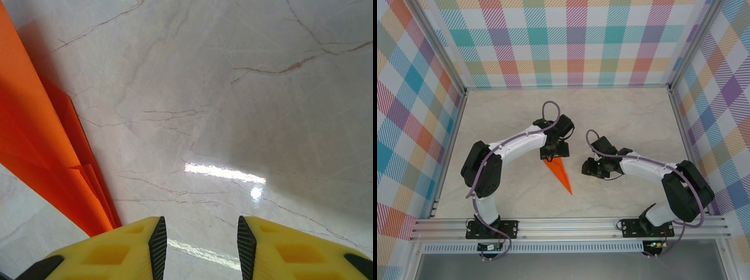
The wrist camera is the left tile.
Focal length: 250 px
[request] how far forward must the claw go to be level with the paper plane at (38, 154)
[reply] 7.0 centimeters
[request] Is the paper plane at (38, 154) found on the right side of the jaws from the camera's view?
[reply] nope
